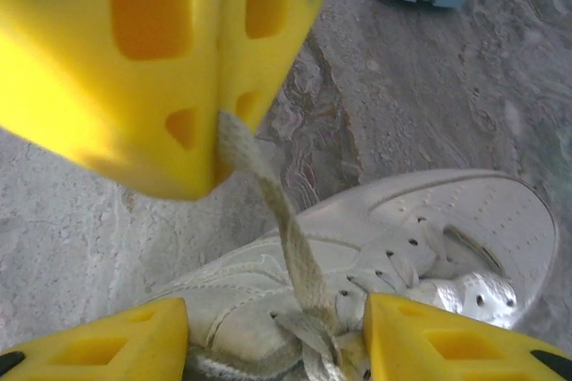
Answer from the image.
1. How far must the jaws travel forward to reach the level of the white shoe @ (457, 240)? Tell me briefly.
Roughly 5.3 centimetres.
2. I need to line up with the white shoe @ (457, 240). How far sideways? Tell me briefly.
It comes to 7.4 centimetres to the right.
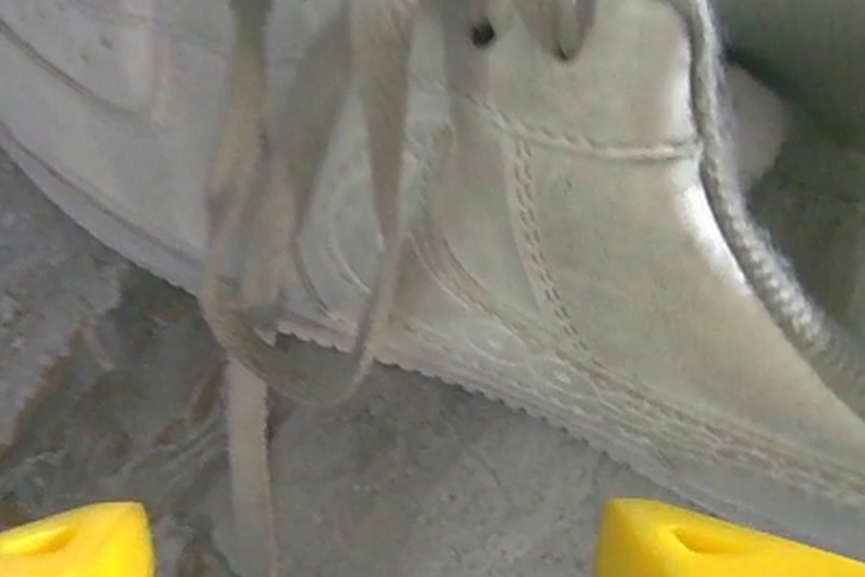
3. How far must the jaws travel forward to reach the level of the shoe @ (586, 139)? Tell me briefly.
Roughly 2.6 centimetres.
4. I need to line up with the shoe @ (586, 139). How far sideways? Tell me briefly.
It comes to 2.5 centimetres to the right.
